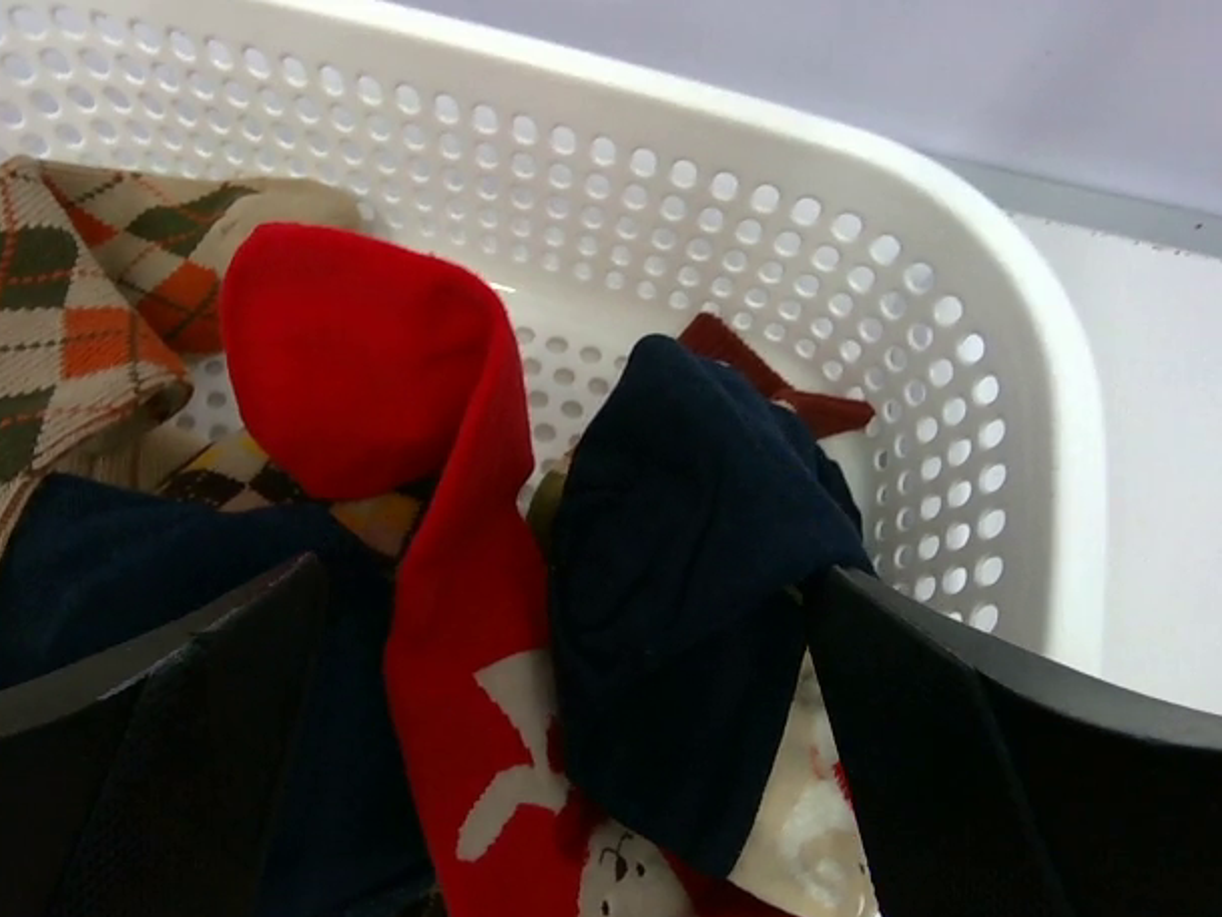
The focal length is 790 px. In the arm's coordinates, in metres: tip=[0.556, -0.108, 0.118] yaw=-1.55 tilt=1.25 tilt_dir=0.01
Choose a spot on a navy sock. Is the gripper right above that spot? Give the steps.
Navy sock: pixel (691, 582)
Spot straight below the gripper: (562, 609)
Error right in the image ≈ 0.025 m
Error up in the image ≈ 0.000 m
Image right, in the arm's axes = (cos(yaw), sin(yaw)) = (cos(-1.55), sin(-1.55)) = (0.021, -1.000)
Image up, in the arm's axes = (-sin(yaw), cos(yaw)) = (1.000, 0.021)
Move = error right * image right + error up * image up = 0.025 * (0.021, -1.000) + 0.000 * (1.000, 0.021) = (0.001, -0.025) m
Goal = tip + move = (0.556, -0.108) + (0.001, -0.025) = (0.557, -0.133) m
Distance to move = sqrt(0.001^2 + (-0.025)^2) = 0.025 m
Lined up (within 0.02 m)? 0.025 >= 0.02, so no
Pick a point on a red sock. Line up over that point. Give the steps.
Red sock: pixel (370, 370)
Spot straight below the gripper: (562, 609)
Error right in the image ≈ -0.043 m
Error up in the image ≈ 0.052 m
Image right, in the arm's axes = (cos(yaw), sin(yaw)) = (cos(-1.55), sin(-1.55)) = (0.021, -1.000)
Image up, in the arm's axes = (-sin(yaw), cos(yaw)) = (1.000, 0.021)
Move = error right * image right + error up * image up = -0.043 * (0.021, -1.000) + 0.052 * (1.000, 0.021) = (0.051, 0.044) m
Goal = tip + move = (0.556, -0.108) + (0.051, 0.044) = (0.607, -0.064) m
Distance to move = sqrt(0.051^2 + 0.044^2) = 0.067 m
Lined up before moving (within 0.02 m)? 0.067 >= 0.02, so no
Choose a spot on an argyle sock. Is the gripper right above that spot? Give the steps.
Argyle sock: pixel (39, 301)
Spot straight below the gripper: (562, 609)
Error right in the image ≈ -0.131 m
Error up in the image ≈ 0.079 m
Image right, in the arm's axes = (cos(yaw), sin(yaw)) = (cos(-1.55), sin(-1.55)) = (0.021, -1.000)
Image up, in the arm's axes = (-sin(yaw), cos(yaw)) = (1.000, 0.021)
Move = error right * image right + error up * image up = -0.131 * (0.021, -1.000) + 0.079 * (1.000, 0.021) = (0.076, 0.133) m
Goal = tip + move = (0.556, -0.108) + (0.076, 0.133) = (0.632, 0.025) m
Distance to move = sqrt(0.076^2 + 0.133^2) = 0.153 m
Lined up (within 0.02 m)? 0.153 >= 0.02, so no
